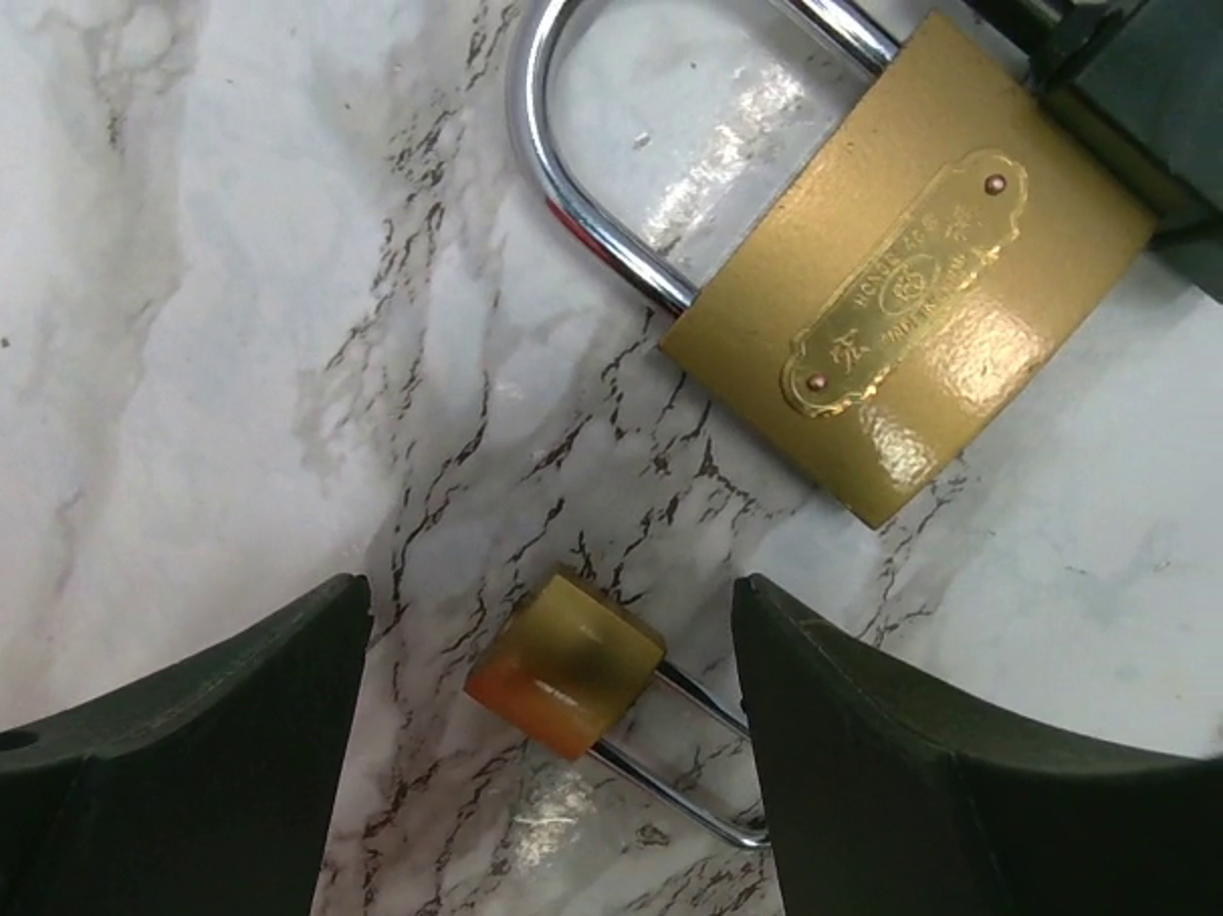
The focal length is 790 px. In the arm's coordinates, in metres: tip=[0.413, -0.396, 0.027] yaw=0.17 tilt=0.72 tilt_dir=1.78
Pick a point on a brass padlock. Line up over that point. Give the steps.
Brass padlock: pixel (947, 241)
Where the gripper would land: (548, 593)
Offset right in the picture ≈ 0.063 m
Offset up in the picture ≈ 0.061 m
Picture right, in the arm's axes = (cos(yaw), sin(yaw)) = (cos(0.17), sin(0.17)) = (0.986, 0.169)
Picture up, in the arm's axes = (-sin(yaw), cos(yaw)) = (-0.169, 0.986)
Move = offset right × picture right + offset up × picture up = 0.063 × (0.986, 0.169) + 0.061 × (-0.169, 0.986) = (0.052, 0.071) m
Goal = tip + move = (0.413, -0.396) + (0.052, 0.071) = (0.465, -0.325) m
Distance to move = √(0.052² + 0.071²) = 0.088 m
Already lined up (within 0.02 m)? 0.088 ≥ 0.02, so no
